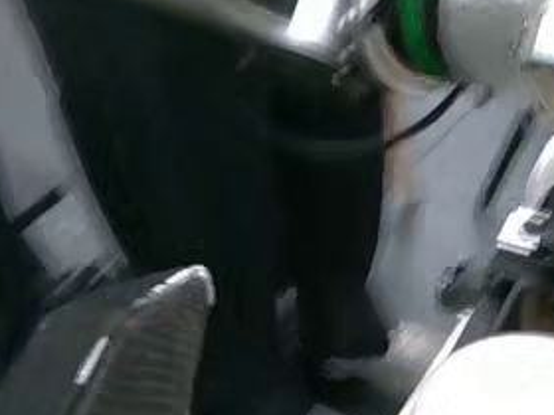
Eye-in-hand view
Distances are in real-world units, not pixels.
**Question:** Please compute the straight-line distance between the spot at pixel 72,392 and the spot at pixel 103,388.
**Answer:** 3 mm

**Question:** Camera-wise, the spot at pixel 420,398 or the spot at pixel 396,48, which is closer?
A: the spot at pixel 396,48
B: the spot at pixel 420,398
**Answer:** B

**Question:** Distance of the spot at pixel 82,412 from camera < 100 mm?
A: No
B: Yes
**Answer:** B

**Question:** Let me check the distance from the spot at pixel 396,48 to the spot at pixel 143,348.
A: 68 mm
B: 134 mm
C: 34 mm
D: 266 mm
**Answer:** D

